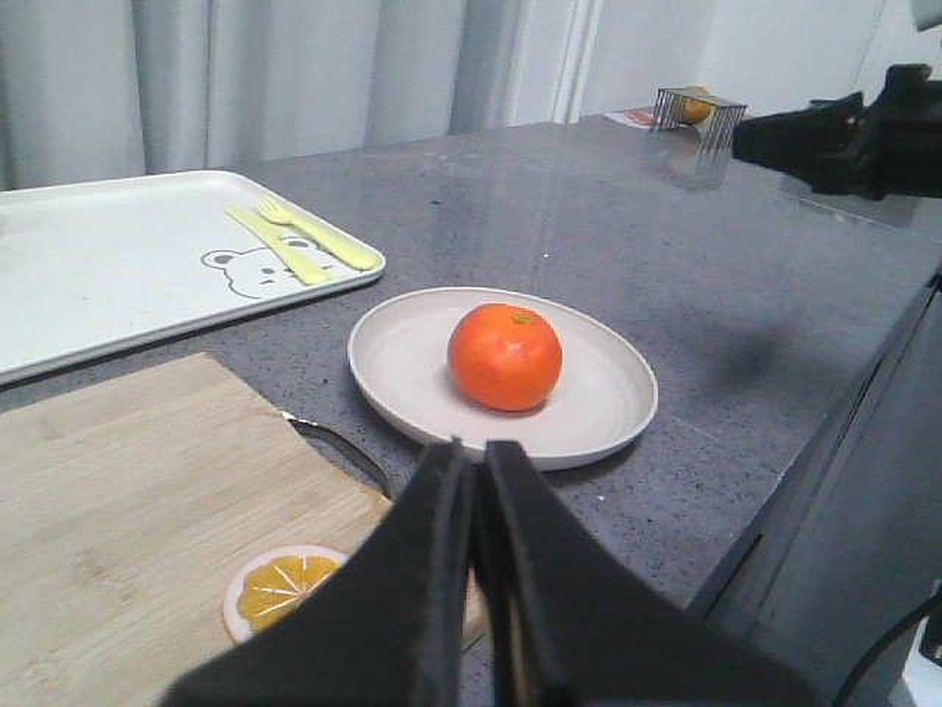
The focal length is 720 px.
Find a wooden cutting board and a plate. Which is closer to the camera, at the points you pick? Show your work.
Wooden cutting board: at (152, 479), depth ~ 34.2 cm
Plate: at (599, 405), depth ~ 46.9 cm
Comparison: 34.2 < 46.9
Closer: wooden cutting board
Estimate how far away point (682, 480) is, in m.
0.424
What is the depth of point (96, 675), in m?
0.257
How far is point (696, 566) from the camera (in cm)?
36.5
